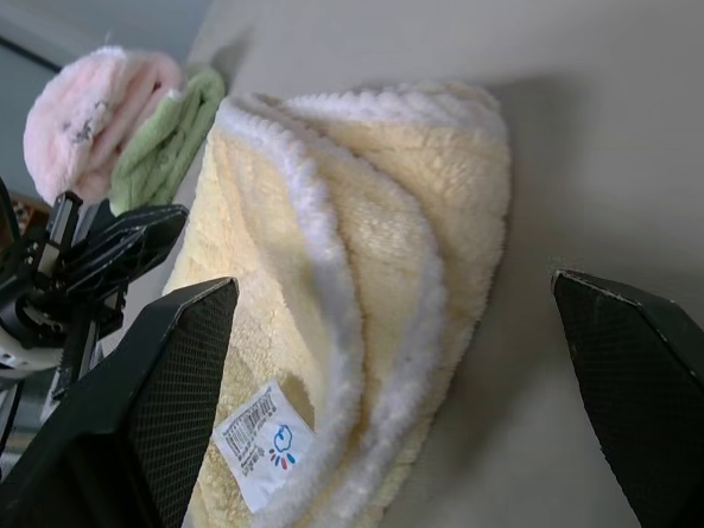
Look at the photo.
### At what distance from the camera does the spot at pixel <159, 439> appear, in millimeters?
65

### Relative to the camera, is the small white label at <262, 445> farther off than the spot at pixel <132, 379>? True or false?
True.

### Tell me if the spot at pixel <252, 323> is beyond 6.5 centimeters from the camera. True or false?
True.

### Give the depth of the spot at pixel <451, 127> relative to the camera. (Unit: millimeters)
108

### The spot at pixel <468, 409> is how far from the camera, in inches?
4.1

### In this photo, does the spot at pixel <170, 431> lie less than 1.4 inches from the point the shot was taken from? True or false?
False.

